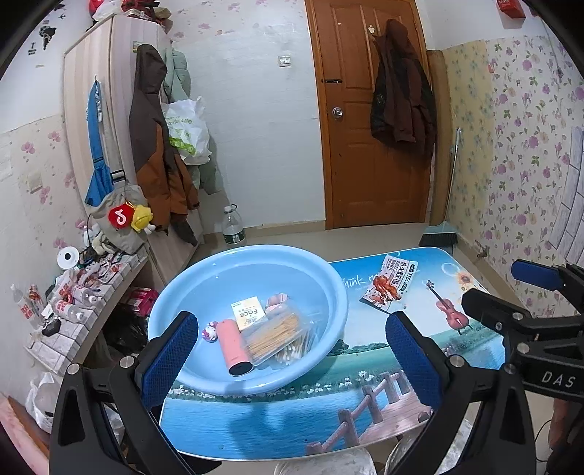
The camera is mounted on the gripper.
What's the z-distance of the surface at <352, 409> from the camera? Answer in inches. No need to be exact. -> The camera is 8 in from the surface at <352, 409>.
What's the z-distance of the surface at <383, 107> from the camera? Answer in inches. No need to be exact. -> Roughly 46 in.
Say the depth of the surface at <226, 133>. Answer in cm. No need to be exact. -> Depth: 142 cm.
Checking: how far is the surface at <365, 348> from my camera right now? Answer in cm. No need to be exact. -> Roughly 29 cm.
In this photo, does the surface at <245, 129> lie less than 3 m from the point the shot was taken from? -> Yes.
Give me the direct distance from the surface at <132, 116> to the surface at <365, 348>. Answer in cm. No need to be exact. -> 123 cm
